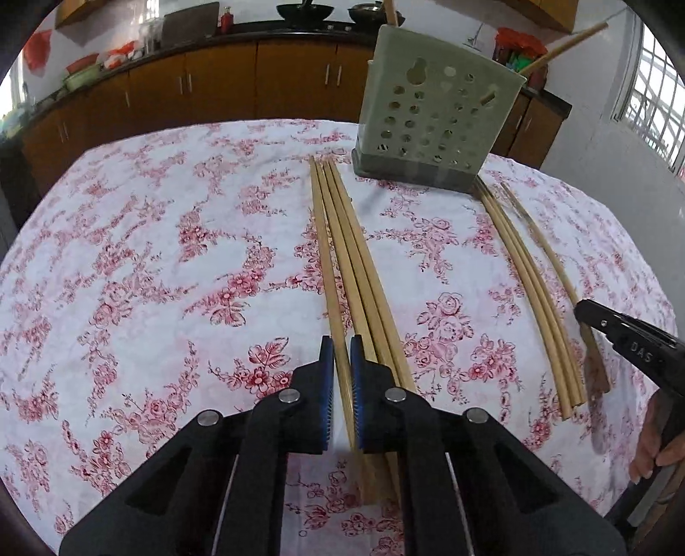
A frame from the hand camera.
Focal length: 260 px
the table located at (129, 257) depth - 0.14 m
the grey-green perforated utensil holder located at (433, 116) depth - 0.18 m
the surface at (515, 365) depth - 0.14 m
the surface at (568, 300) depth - 0.18 m
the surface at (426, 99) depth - 0.17 m
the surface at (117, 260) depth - 0.14 m
